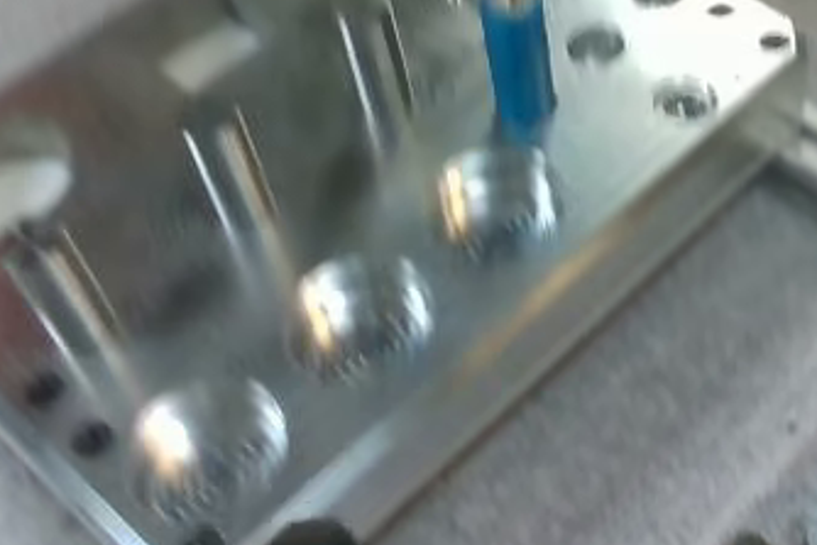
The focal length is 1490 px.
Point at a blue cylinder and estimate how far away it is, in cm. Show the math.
Position in the image: (512, 8)
Opposite edges: (488, 60), (549, 53)
Size in pixels = sqrt((549 - 488)**2 + (60 - 53)**2) = 61 px
True size ~ 1.7 cm
Depth = focal length * true size / size in pixels = 1490 * 1.7 / 61 = 41.5 cm
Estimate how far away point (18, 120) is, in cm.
44.5
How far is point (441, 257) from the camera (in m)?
0.405
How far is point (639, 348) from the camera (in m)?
0.446
